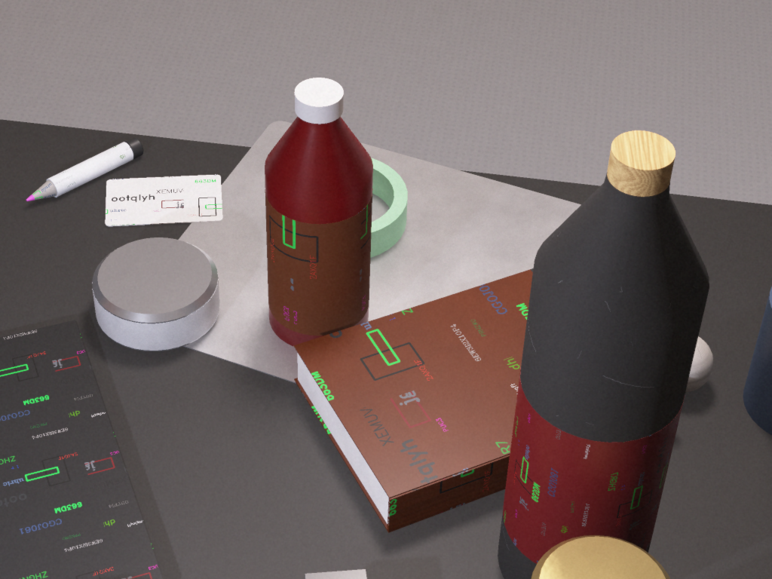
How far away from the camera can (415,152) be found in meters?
2.45

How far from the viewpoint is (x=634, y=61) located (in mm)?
2652

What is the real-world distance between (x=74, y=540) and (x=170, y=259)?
8.98 inches

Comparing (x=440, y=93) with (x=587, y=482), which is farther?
(x=440, y=93)

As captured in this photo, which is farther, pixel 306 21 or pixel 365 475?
pixel 306 21

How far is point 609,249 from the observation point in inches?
29.64

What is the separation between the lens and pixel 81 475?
3.189ft

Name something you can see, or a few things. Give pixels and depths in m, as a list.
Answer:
- can [156, 294]: 1.058 m
- marker [89, 170]: 1.189 m

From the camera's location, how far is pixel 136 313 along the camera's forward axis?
1044mm

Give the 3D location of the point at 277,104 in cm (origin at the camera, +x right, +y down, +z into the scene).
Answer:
(-17.3, -29.7, 253.4)

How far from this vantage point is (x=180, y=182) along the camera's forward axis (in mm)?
1198

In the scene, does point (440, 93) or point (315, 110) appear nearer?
point (315, 110)

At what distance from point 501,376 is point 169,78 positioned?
1669 millimetres

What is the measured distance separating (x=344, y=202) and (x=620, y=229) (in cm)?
27.7

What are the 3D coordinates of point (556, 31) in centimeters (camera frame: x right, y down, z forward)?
(29.2, -44.3, 271.1)

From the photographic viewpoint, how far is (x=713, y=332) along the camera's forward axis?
1098 mm

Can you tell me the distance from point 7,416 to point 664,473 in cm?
41.8

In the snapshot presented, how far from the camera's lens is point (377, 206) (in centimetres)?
118.6
